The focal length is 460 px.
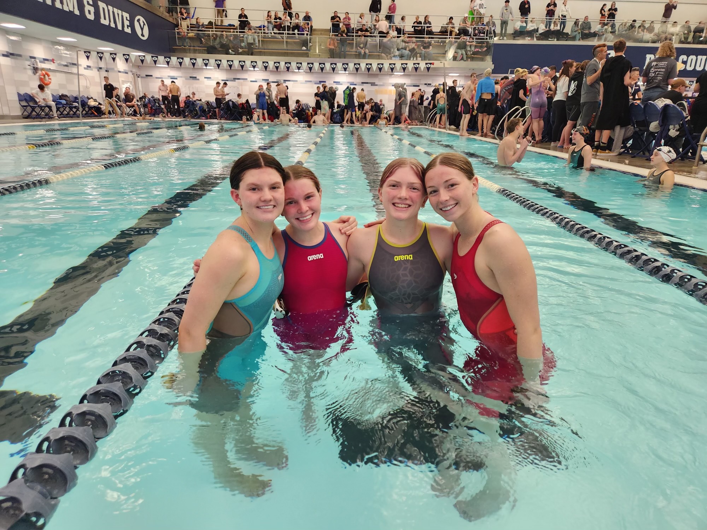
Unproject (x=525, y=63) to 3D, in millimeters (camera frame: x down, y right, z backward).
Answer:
(-10347, 8823, -23422)

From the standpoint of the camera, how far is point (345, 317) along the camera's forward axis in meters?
2.50

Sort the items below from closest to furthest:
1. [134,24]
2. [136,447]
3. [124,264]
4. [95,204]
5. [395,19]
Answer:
[136,447], [124,264], [95,204], [134,24], [395,19]

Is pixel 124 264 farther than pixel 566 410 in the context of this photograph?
Yes

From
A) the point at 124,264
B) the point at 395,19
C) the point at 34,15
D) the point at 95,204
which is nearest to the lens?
the point at 124,264

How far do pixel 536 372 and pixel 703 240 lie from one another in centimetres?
340

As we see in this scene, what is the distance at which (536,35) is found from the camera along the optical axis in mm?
23078

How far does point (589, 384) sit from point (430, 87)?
2689cm

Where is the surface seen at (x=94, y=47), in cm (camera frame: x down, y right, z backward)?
(-1002, -1194, -2102)

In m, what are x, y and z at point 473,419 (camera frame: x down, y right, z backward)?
(0.59, 0.46, -1.73)

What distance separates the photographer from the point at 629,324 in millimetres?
2738

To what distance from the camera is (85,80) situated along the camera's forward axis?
21.9m

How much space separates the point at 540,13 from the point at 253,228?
3158 centimetres

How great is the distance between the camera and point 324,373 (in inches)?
83.8

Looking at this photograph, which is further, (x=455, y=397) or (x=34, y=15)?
(x=34, y=15)

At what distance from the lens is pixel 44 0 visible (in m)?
15.1

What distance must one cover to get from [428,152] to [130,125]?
1280cm

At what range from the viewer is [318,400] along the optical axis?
6.36 feet

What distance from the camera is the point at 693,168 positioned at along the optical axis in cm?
753

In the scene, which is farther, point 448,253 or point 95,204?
point 95,204

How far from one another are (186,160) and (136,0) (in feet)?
58.0

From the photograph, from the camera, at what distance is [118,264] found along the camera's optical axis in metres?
3.54

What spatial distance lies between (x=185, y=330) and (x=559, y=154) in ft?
31.1
